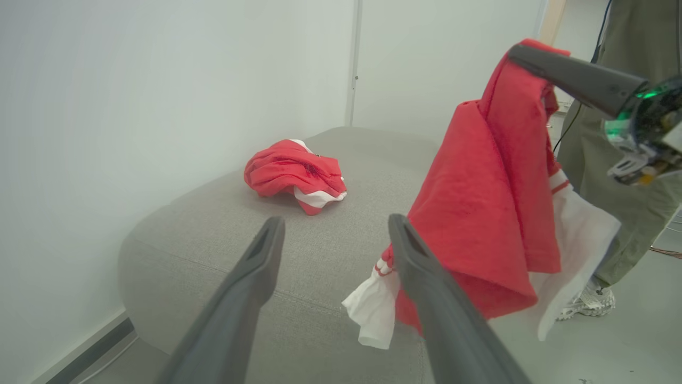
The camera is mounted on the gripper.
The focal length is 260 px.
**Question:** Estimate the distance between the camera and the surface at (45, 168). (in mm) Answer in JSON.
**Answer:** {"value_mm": 400}

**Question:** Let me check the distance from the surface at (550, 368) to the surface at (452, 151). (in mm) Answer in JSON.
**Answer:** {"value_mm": 703}

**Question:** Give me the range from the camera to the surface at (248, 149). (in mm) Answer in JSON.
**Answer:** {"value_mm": 881}

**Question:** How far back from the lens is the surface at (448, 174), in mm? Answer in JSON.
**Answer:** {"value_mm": 187}

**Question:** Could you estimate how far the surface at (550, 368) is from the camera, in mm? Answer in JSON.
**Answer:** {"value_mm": 570}

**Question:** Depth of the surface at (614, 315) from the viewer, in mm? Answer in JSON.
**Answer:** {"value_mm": 703}

